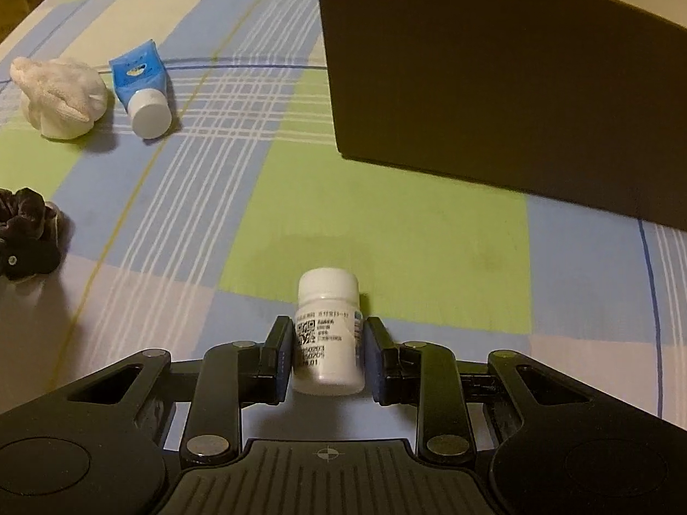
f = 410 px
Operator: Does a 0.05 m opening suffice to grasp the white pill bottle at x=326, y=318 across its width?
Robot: yes
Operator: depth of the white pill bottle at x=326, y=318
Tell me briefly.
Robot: The white pill bottle at x=326, y=318 is at a depth of 0.134 m.
